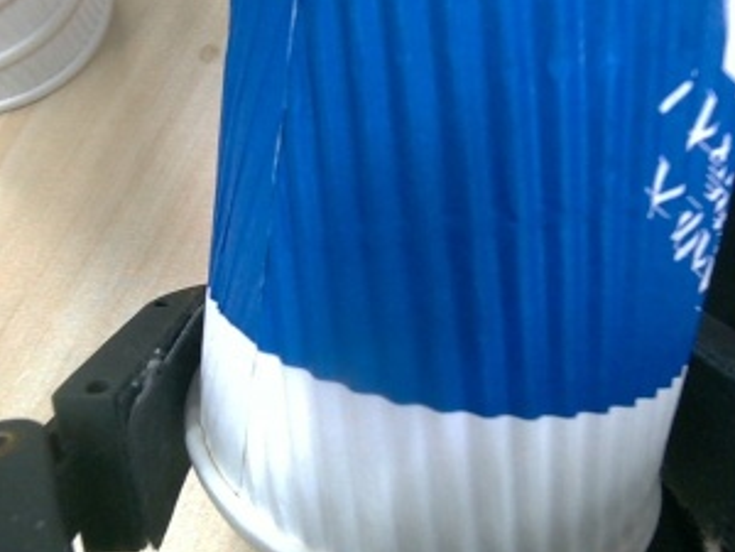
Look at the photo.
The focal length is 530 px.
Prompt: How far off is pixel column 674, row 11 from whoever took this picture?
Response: 4.1 cm.

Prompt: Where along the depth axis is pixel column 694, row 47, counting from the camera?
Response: 4.2 cm.

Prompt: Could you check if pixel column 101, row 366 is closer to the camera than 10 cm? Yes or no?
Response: Yes.

